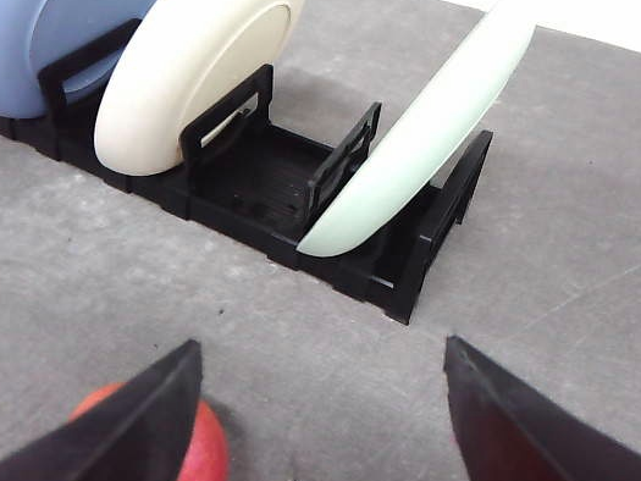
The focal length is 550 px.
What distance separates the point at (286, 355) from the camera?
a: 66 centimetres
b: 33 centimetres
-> b
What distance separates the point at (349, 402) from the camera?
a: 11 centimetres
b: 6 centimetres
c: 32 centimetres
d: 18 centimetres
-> c
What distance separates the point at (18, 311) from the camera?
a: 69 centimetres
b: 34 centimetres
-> b
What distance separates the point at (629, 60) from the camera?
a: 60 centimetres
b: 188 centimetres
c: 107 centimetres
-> a
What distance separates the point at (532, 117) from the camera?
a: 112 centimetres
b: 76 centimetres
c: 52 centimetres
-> c
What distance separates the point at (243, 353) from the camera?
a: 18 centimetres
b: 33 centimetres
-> b
